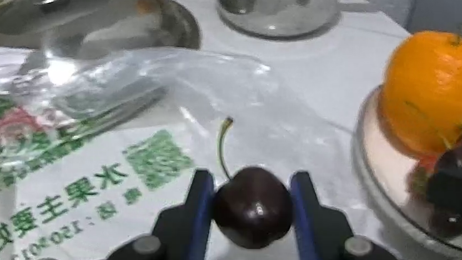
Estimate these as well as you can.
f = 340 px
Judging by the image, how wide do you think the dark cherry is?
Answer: 0.026 m
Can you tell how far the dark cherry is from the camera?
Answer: 0.103 m
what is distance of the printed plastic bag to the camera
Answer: 0.248 m
